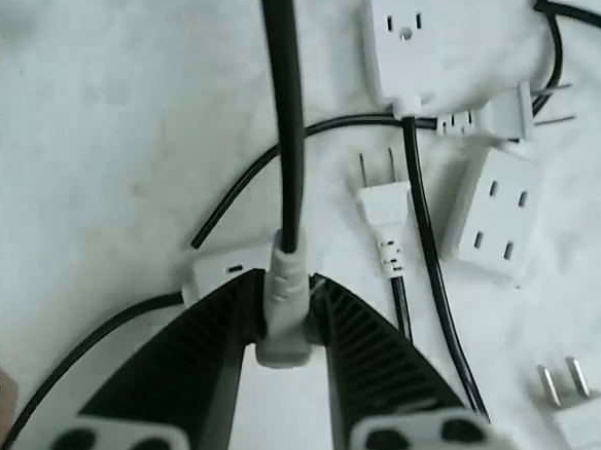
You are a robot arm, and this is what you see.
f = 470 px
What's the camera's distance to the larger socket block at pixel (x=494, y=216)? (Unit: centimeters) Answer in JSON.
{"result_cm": 18.6}
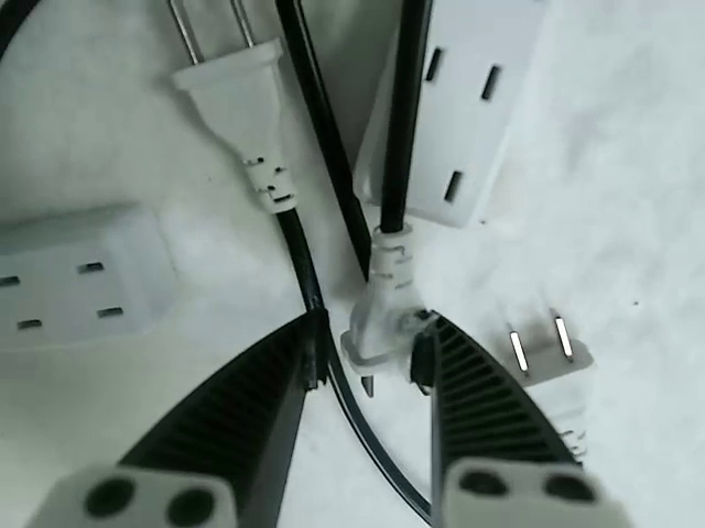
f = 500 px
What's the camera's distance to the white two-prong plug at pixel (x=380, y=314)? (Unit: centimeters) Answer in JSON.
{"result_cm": 11.9}
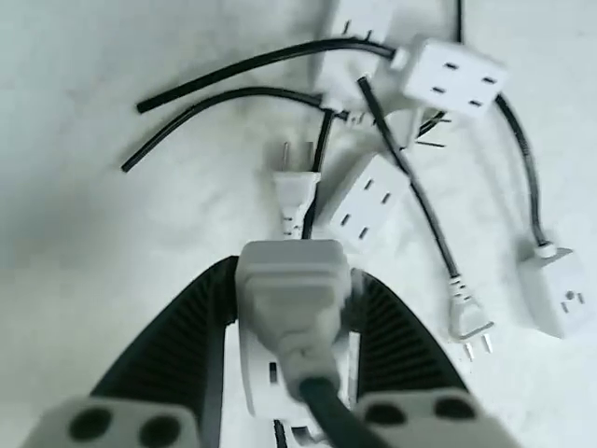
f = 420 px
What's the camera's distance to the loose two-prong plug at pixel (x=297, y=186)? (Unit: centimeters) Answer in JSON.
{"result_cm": 21.1}
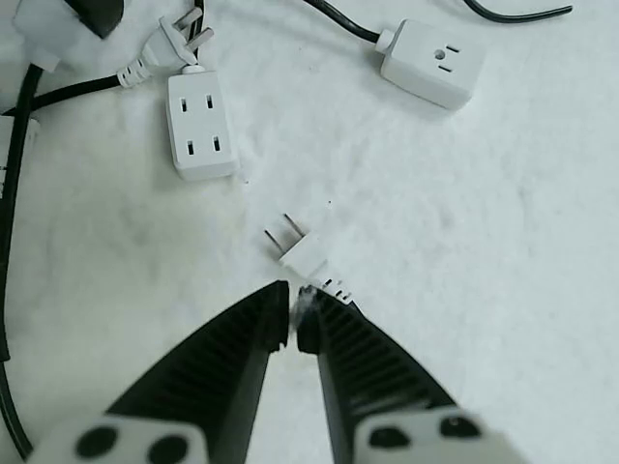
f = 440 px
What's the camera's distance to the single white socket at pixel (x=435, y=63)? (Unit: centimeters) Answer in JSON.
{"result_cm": 22.1}
